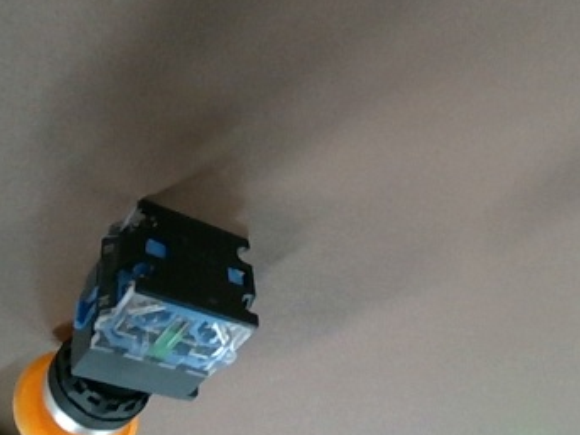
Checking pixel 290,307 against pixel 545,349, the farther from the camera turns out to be pixel 545,349.
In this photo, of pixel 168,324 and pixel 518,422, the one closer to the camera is pixel 168,324.
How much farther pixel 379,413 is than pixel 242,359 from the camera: 1.6 inches.
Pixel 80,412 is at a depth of 6.9 inches.
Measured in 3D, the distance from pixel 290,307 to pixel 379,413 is 3.4 inches.
